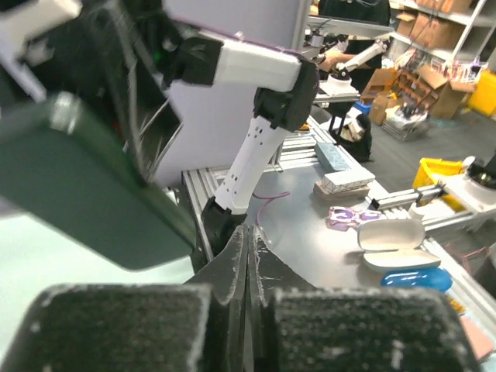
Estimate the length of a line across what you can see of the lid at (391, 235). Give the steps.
Real span ≈ 7.9 cm
Edges: (390, 219), (392, 251)
Span in pixels = √((392 − 390)² + (251 − 219)²) = 32 px
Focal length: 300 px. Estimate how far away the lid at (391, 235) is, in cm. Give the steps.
Depth = focal length × real span / span in pixels = 300 × 7.9 / 32 = 74.1 cm
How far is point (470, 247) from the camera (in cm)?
202.5
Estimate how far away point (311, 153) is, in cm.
108.6
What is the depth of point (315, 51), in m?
1.05
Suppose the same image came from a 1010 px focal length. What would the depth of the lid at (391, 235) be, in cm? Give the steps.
Depth = focal length × real span / span in pixels = 1010 × 7.9 / 32 = 249.3 cm
